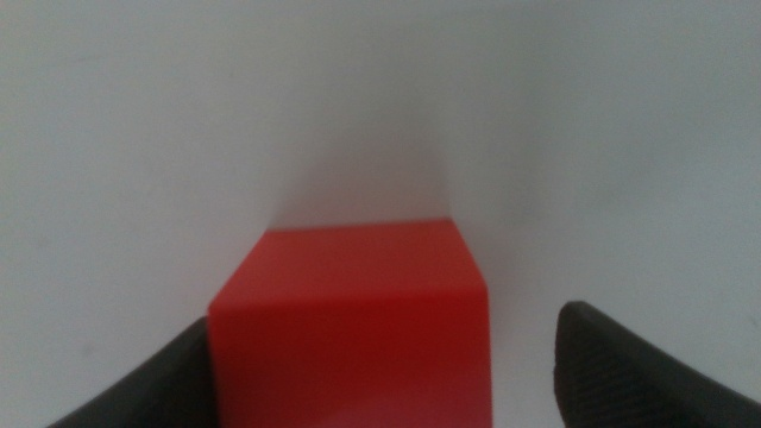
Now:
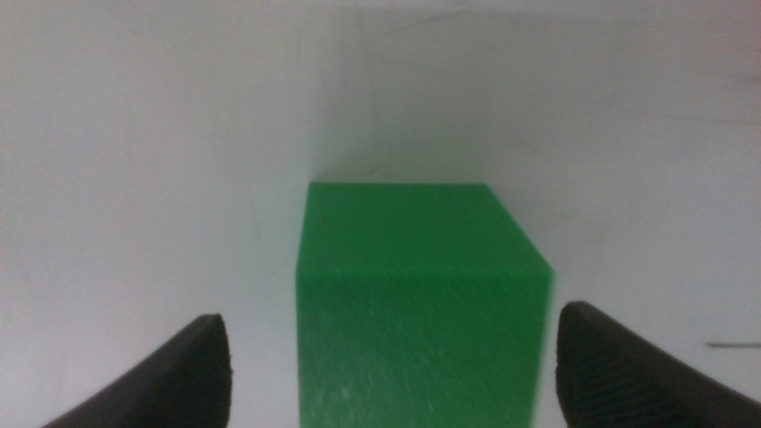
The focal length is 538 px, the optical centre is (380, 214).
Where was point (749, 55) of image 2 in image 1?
out of view
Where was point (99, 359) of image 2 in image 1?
out of view
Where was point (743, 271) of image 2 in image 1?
out of view
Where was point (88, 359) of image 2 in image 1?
out of view
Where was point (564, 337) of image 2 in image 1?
on the gripper
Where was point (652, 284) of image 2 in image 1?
out of view
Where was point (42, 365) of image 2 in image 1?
out of view
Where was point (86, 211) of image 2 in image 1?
out of view
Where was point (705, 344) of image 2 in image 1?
out of view
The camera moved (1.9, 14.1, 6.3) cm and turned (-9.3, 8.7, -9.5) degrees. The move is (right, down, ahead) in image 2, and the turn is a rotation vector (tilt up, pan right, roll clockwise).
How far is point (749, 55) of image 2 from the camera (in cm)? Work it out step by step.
In image 1: out of view, so can't triangulate
Depth ≈ 14.7 cm
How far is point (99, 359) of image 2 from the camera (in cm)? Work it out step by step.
In image 1: out of view, so can't triangulate
Depth ≈ 16.4 cm
